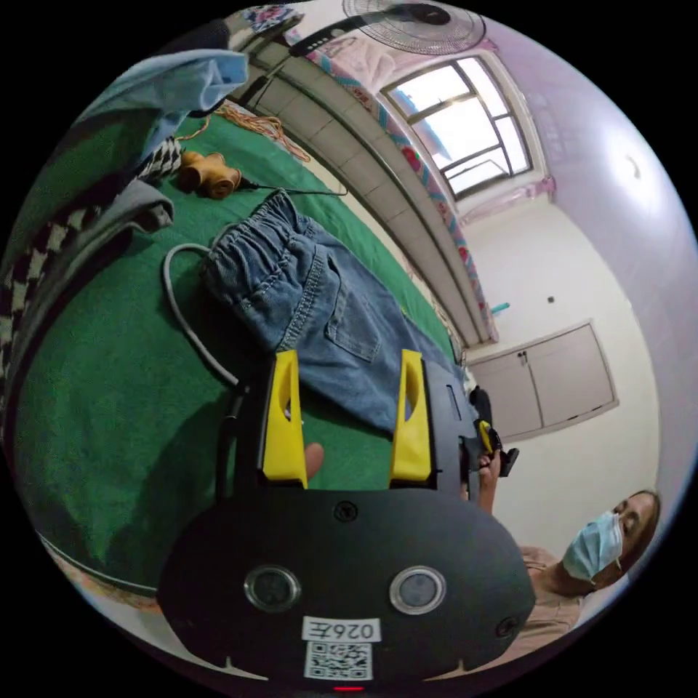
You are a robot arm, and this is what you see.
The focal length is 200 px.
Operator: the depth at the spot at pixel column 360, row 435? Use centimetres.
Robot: That's 25.9 centimetres.
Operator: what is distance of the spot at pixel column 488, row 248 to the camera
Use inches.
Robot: Looks like 96.2 inches.
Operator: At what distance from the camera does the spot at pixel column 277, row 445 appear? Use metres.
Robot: Approximately 0.070 metres.
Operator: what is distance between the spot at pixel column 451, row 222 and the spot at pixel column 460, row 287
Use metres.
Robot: Around 0.637 metres.
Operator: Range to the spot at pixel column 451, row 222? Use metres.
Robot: The depth is 0.999 metres.
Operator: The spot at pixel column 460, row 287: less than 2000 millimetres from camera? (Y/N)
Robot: Y
